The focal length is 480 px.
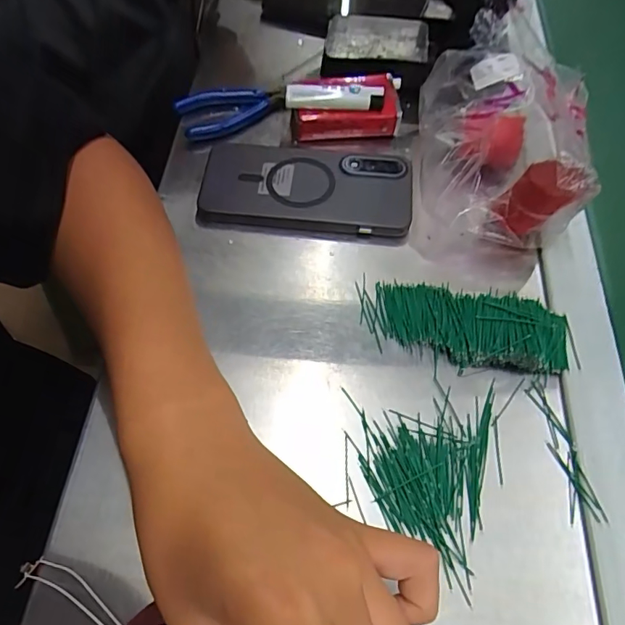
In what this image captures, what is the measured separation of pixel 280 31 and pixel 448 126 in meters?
0.281

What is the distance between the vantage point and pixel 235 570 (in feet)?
0.486

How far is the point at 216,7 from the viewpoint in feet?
1.995

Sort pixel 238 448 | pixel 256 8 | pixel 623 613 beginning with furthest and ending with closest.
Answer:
pixel 256 8 → pixel 623 613 → pixel 238 448

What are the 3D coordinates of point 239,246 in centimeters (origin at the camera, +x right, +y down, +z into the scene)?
(-5.7, -4.7, 37.7)

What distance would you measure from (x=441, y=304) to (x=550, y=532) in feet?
0.518

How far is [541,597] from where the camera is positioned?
0.245 m

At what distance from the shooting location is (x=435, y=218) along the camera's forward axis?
0.381 meters

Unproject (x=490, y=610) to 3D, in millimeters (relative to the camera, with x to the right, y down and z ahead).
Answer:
(93, 157, 239)

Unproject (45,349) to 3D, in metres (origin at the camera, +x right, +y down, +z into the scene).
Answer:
(-0.165, 0.023, 0.283)

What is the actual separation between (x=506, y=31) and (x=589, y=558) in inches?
15.54

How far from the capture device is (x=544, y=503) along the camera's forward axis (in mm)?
278

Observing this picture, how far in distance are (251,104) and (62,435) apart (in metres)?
0.337

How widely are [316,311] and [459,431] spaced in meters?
0.125

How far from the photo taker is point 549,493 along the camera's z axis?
11.06 inches

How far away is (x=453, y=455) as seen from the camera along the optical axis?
288 mm

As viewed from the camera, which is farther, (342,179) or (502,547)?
(342,179)

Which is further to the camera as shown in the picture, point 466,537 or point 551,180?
point 551,180

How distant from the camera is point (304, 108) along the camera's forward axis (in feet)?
1.424

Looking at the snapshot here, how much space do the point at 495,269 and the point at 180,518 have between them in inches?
13.43

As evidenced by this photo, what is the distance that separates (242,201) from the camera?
0.388 metres

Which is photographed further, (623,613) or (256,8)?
(256,8)

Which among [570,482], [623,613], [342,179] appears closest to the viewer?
[623,613]
